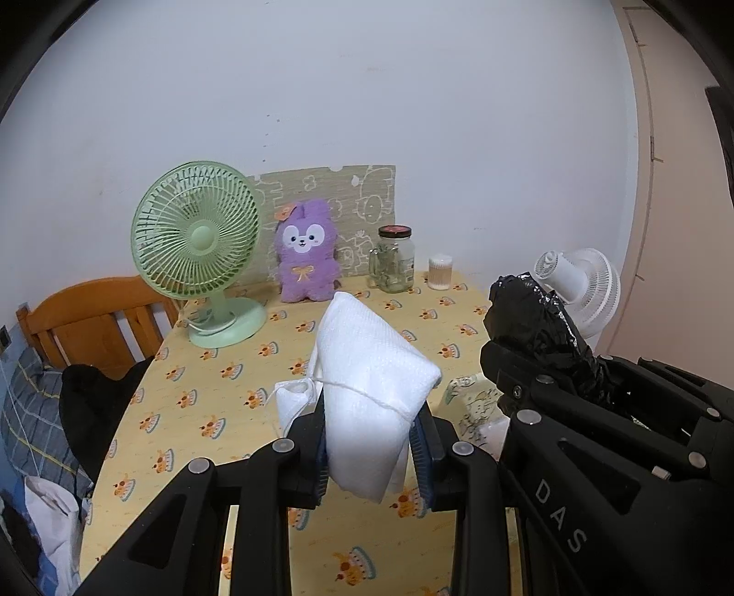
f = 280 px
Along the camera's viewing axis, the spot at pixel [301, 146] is 53 centimetres out.
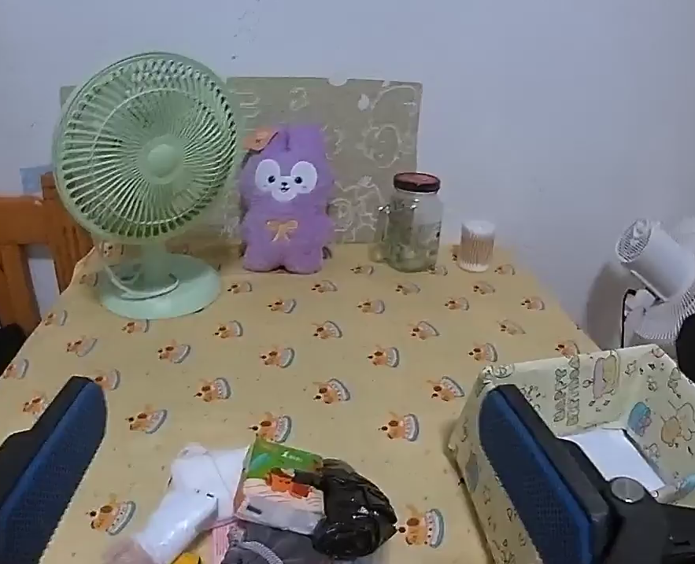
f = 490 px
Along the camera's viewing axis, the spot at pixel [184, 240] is 78 centimetres out.
